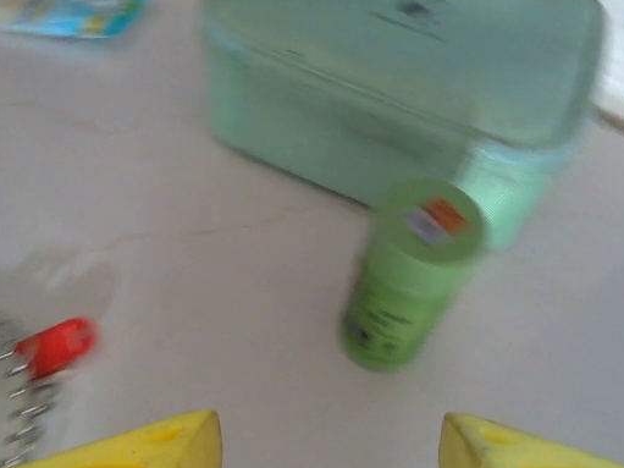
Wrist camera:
### how wide the red key is?
~2.2 cm

### How far is the green cylindrical bottle from where the picture was taken?
~19.7 cm

### Work out whether the red key or the mint-green square case is the more distant one.
the mint-green square case

### To grasp the green cylindrical bottle, what opening width is needed?
~4.5 cm

